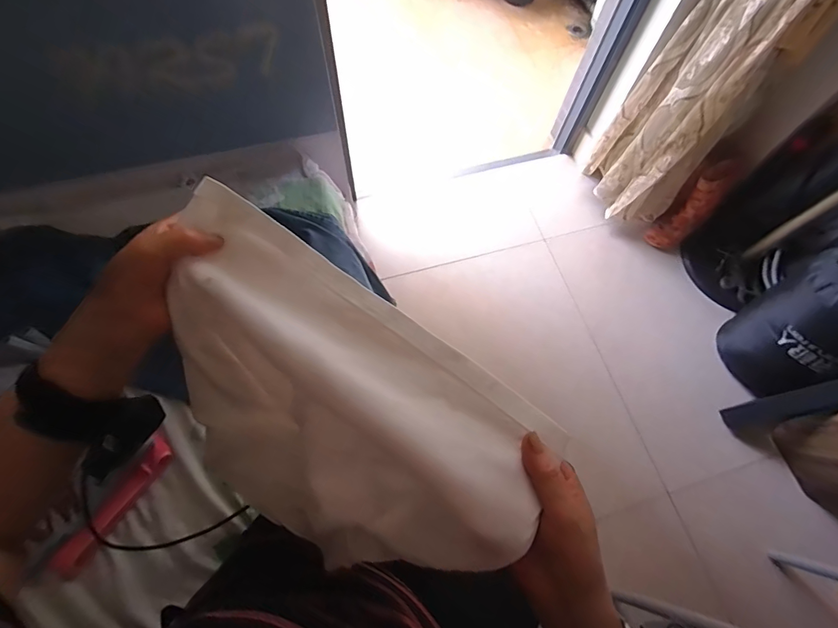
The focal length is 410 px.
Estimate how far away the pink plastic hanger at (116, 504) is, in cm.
57.4
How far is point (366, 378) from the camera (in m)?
0.352
